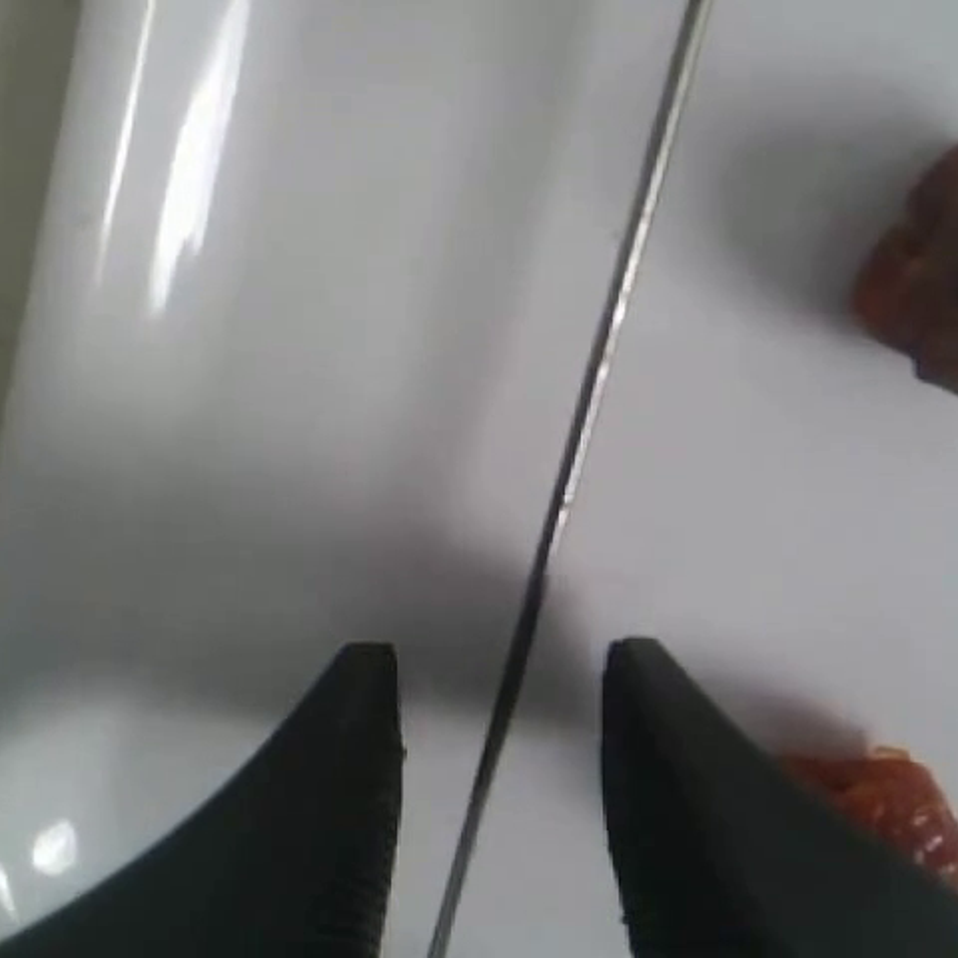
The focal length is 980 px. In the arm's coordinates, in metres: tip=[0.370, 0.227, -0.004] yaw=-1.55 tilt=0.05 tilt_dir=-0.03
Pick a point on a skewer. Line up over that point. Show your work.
Skewer: pixel (605, 352)
Going straight down, the gripper lands at: (502, 673)
Error right in the picture ≈ 0.011 m
Error up in the picture ≈ 0.043 m
Picture right, in the arm's axes = (cos(yaw), sin(yaw)) = (cos(-1.55), sin(-1.55)) = (0.021, -1.000)
Picture up, in the arm's axes = (-sin(yaw), cos(yaw)) = (1.000, 0.021)
Move = error right × picture right + error up × picture up = 0.011 × (0.021, -1.000) + 0.043 × (1.000, 0.021) = (0.043, -0.010) m
Goal = tip + move = (0.370, 0.227) + (0.043, -0.010) = (0.413, 0.217) m
Length of the move = √(0.043² + (-0.010)²) = 0.044 m
Lined up before the move (within 0.02 m)? 0.044 ≥ 0.02, so no
